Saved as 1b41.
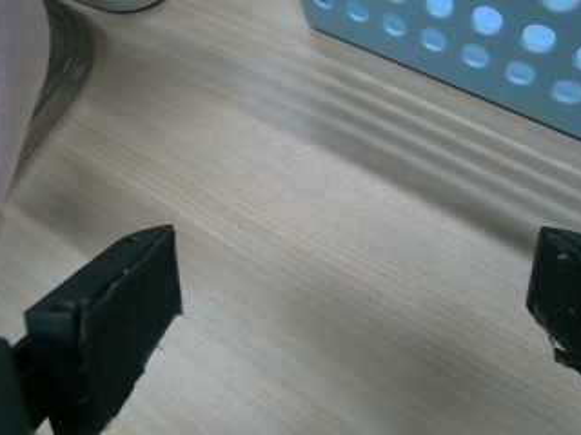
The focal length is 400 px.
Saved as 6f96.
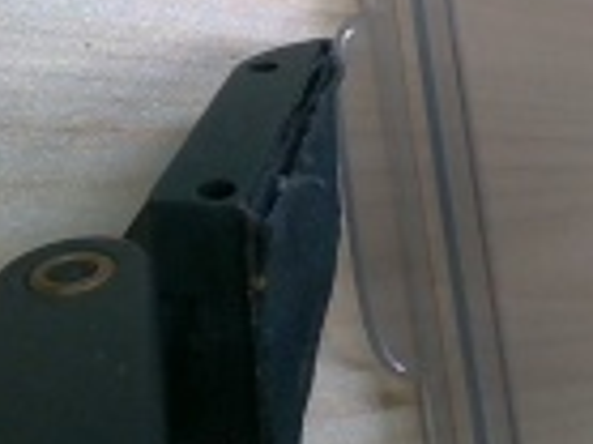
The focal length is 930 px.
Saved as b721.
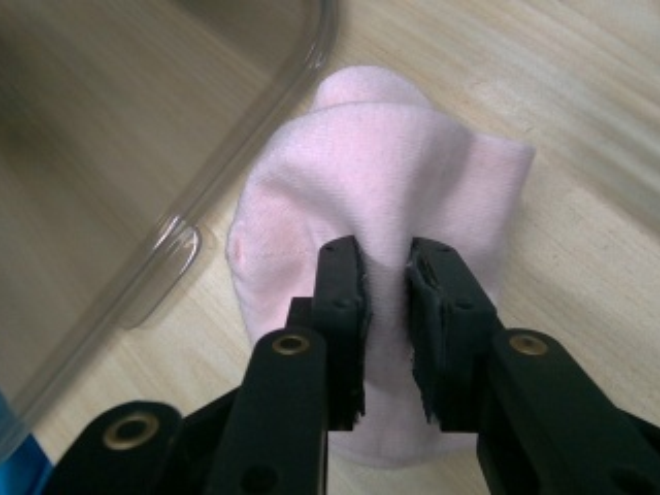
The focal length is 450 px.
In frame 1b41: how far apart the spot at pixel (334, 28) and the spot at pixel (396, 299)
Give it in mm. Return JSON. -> {"estimate_mm": 109}
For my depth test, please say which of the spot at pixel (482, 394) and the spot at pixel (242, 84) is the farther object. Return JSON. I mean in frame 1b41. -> {"estimate": "spot at pixel (242, 84)"}
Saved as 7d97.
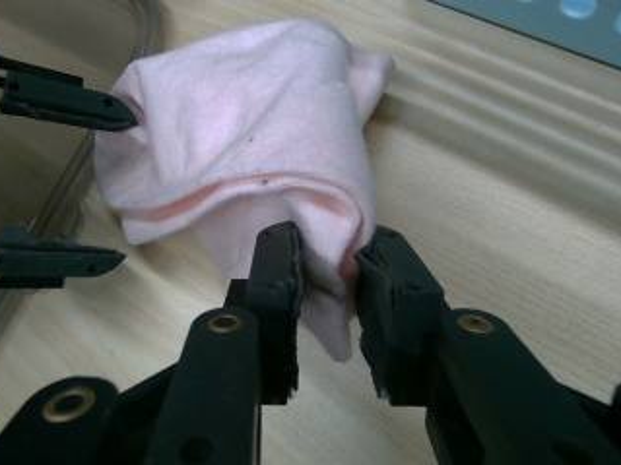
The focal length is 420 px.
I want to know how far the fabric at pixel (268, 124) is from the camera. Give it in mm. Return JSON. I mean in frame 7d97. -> {"estimate_mm": 97}
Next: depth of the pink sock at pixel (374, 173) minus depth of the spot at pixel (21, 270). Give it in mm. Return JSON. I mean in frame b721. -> {"estimate_mm": -90}
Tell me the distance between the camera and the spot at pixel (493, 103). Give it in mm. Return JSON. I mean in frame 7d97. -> {"estimate_mm": 142}
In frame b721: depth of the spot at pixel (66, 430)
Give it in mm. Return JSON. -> {"estimate_mm": 162}
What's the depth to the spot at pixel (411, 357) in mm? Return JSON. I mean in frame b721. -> {"estimate_mm": 94}
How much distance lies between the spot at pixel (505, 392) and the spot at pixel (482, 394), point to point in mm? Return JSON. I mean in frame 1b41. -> {"estimate_mm": 7}
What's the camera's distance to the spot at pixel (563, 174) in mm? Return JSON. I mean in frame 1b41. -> {"estimate_mm": 129}
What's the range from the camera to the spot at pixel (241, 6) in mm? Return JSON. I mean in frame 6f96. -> {"estimate_mm": 112}
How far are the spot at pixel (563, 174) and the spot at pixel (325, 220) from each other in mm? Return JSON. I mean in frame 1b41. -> {"estimate_mm": 84}
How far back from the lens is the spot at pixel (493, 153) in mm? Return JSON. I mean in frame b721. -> {"estimate_mm": 96}
